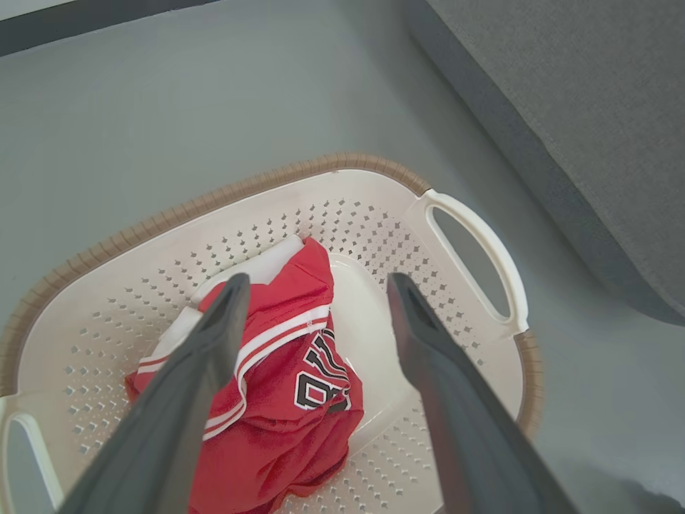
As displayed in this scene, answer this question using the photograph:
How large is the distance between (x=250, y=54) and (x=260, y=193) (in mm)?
301

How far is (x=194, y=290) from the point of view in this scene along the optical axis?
0.294 metres

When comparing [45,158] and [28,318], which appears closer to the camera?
[28,318]

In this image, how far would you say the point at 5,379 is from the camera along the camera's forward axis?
6.24 inches

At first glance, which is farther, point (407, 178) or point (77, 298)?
point (407, 178)

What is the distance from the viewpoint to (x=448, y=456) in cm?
6.9

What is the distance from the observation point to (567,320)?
16.54 inches

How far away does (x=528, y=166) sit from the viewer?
389 mm

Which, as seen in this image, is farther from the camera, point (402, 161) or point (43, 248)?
point (402, 161)

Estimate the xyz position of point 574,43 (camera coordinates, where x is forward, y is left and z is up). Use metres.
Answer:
(0.290, -0.188, 0.174)

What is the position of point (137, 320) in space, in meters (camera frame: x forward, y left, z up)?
(0.262, 0.164, -0.050)

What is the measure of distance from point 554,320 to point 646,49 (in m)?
0.278

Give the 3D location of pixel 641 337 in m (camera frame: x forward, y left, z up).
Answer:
(0.433, -0.370, -0.099)

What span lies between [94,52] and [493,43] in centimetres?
44.8

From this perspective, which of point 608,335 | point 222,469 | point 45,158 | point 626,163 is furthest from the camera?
point 608,335

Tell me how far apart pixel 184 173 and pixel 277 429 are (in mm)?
281

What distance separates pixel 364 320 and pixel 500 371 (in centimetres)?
14.4

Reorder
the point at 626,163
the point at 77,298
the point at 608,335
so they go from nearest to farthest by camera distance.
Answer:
1. the point at 77,298
2. the point at 626,163
3. the point at 608,335

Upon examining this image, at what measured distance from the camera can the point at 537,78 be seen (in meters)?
0.327

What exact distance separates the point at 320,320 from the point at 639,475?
1.367ft

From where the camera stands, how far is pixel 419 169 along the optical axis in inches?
17.40

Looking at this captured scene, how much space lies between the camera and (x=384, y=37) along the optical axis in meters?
0.498

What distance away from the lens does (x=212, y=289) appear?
279 mm
